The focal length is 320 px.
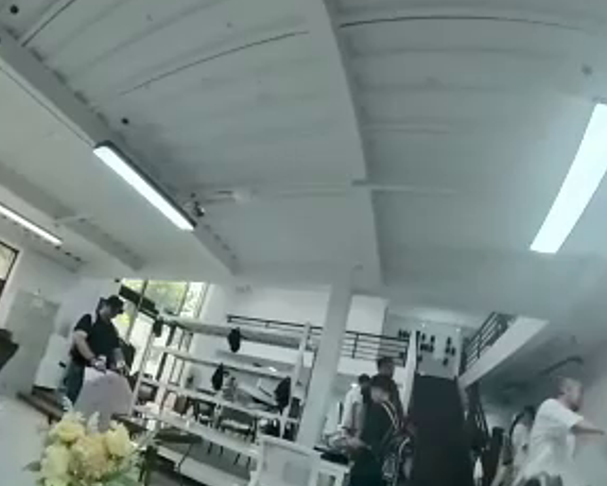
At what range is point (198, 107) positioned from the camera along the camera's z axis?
2.210 m

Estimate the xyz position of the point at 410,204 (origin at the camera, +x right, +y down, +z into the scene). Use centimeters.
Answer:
(88.2, -33.4, 274.3)

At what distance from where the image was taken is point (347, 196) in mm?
2797

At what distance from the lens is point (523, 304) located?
124.12 inches

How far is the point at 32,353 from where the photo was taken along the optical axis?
3.754m

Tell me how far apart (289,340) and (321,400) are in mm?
710

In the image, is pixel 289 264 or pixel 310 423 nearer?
pixel 310 423

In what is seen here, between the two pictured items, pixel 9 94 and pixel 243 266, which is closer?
pixel 9 94

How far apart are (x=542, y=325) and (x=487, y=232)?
159.9 cm

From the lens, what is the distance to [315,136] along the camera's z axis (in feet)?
7.630

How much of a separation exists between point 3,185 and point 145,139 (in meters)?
2.086

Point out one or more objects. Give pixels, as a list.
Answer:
- distant people (372, 427)

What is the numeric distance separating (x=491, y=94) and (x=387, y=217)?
4.547 feet

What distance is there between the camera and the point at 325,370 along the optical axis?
3190 mm

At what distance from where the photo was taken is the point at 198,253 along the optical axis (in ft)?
14.206

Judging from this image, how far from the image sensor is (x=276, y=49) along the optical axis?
70.68 inches

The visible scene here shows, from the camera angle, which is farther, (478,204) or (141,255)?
(141,255)

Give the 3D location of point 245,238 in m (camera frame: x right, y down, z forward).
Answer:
(-0.670, -0.063, 3.752)
